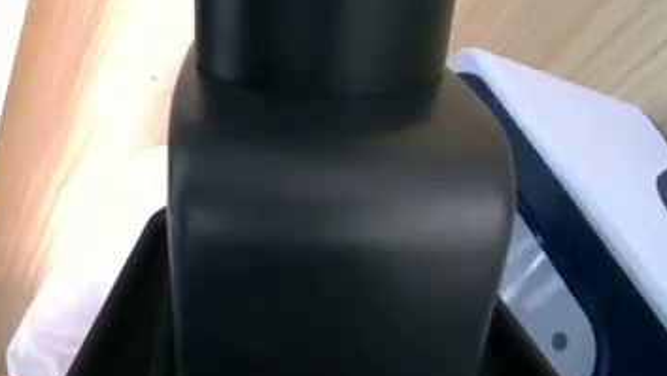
Need depth of the spot at [320, 320] from the camera.
0.065 metres
Need depth of the spot at [505, 193] from the camera.
0.065 metres
Need depth of the spot at [76, 320] from the camera.
0.417 metres
